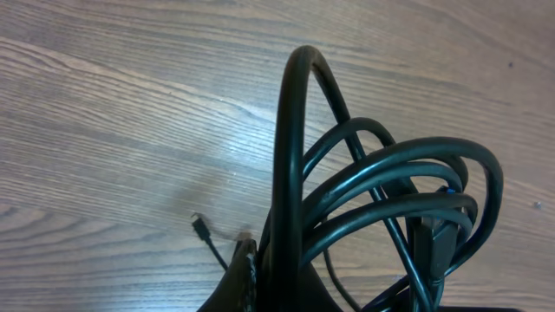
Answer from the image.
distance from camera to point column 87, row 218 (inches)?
It's roughly 11 inches from the lens.
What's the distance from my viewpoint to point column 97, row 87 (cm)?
Roughly 30 centimetres from the viewpoint.
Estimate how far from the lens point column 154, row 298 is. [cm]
I'd say 30 centimetres.
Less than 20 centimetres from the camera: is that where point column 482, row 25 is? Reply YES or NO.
NO
